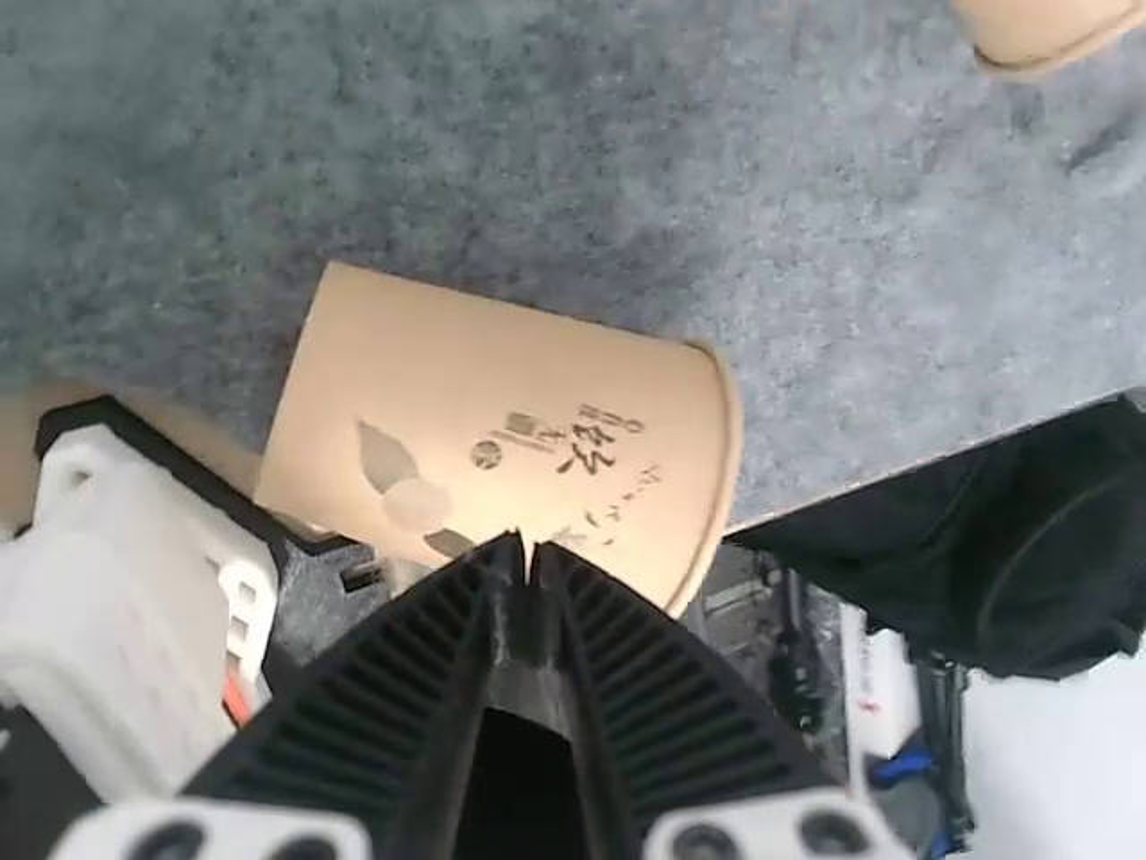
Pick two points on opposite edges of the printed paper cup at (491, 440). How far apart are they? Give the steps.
True size ≈ 9.3 cm
Edges: (283, 392), (731, 497)
Size in the image = √((731 − 283)² + (497 − 392)²) = 460 px
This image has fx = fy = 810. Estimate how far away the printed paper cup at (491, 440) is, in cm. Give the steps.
Distance = focal length × true size / size in the image = 810 × 9.3 / 460 = 16.4 cm
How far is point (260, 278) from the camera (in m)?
0.183
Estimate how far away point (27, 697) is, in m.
0.094
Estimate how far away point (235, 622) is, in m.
0.189
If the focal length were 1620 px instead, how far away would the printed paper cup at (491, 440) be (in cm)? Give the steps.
Distance = focal length × true size / size in the image = 1620 × 9.3 / 460 = 32.8 cm
